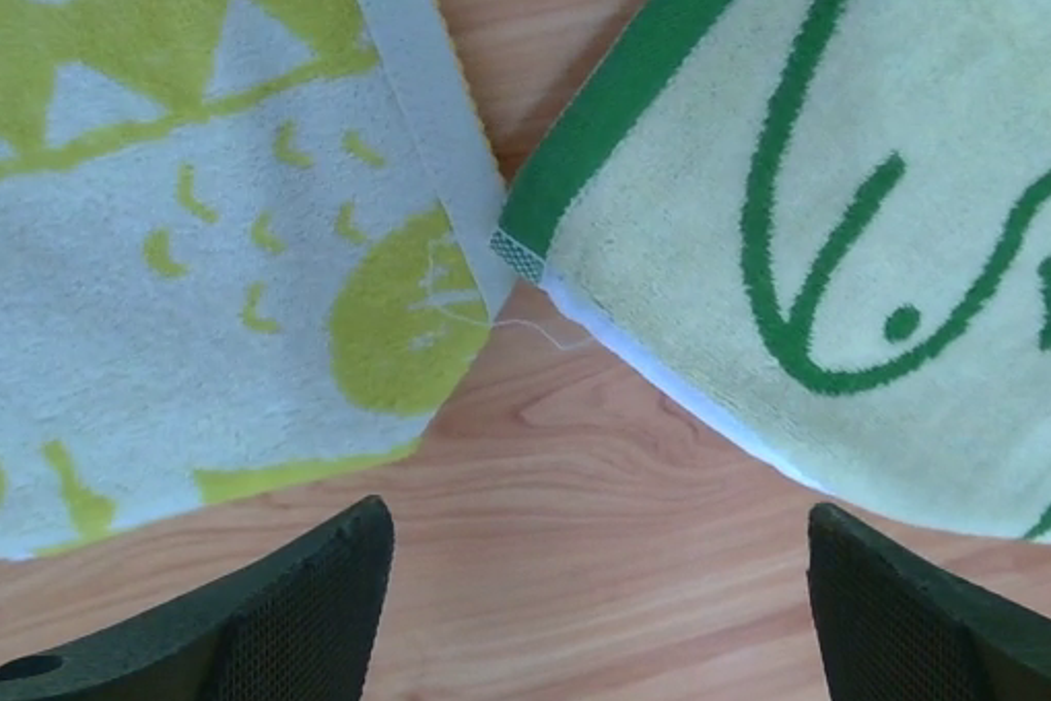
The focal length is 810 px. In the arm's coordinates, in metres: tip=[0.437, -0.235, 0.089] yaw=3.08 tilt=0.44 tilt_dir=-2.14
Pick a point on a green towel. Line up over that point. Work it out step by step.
Green towel: pixel (893, 188)
Where the gripper would land: (538, 366)
Gap right in the picture ≈ 0.092 m
Gap up in the picture ≈ 0.043 m
Picture right, in the arm's axes = (cos(yaw), sin(yaw)) = (cos(3.08), sin(3.08)) = (-0.998, 0.062)
Picture up, in the arm's axes = (-sin(yaw), cos(yaw)) = (-0.062, -0.998)
Move = gap right · picture right + gap up · picture up = 0.092 · (-0.998, 0.062) + 0.043 · (-0.062, -0.998) = (-0.094, -0.037) m
New position = tip + move = (0.437, -0.235) + (-0.094, -0.037) = (0.343, -0.272) m
Length of the move = √((-0.094)² + (-0.037)²) = 0.101 m
Lined up before the move (within 0.02 m)? 0.101 ≥ 0.02, so no
